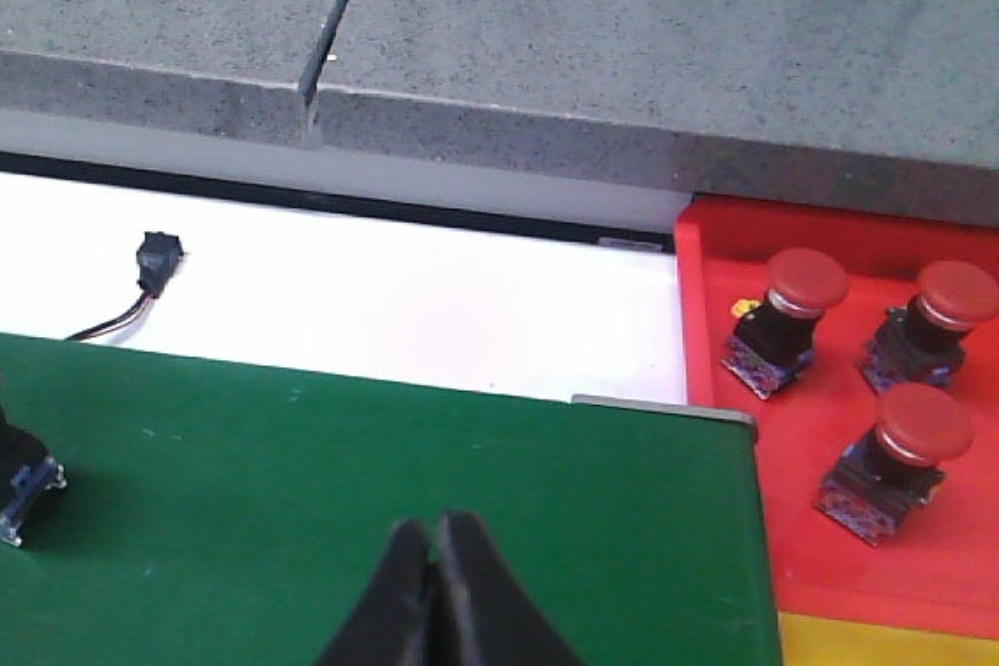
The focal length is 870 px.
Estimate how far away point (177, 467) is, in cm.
34.1
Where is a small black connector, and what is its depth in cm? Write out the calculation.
Pixel: (160, 253)
Edges: (142, 289), (168, 235)
Apparent size = sqrt((168 - 142)^2 + (289 - 235)^2) = 60 px
Physical size: about 3.6 cm
Distance = focal length * physical size / apparent size = 870 * 3.6 / 60 = 52.2 cm
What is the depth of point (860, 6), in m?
0.542
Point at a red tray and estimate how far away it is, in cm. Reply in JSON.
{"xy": [930, 580], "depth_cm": 39.5}
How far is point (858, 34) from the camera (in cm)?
51.9
